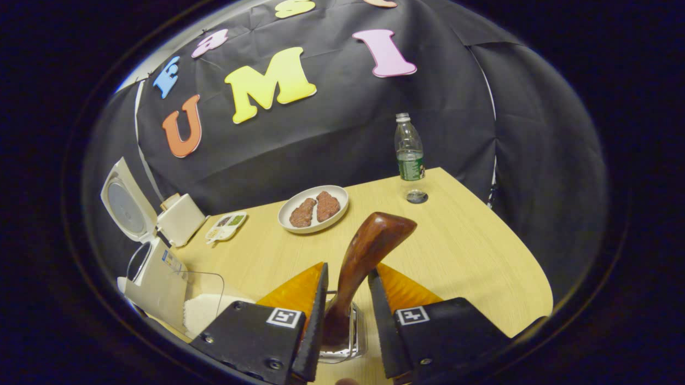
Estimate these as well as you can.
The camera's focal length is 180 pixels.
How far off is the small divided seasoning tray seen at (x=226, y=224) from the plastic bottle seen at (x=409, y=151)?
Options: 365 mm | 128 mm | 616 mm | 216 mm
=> 616 mm
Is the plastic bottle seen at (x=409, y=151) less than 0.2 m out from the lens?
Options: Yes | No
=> No
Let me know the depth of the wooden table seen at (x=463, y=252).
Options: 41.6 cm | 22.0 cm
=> 22.0 cm
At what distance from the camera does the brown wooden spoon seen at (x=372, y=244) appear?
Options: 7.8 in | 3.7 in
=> 3.7 in
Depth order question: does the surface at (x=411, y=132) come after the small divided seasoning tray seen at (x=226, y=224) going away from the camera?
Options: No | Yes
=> No
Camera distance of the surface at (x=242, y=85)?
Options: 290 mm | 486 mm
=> 486 mm
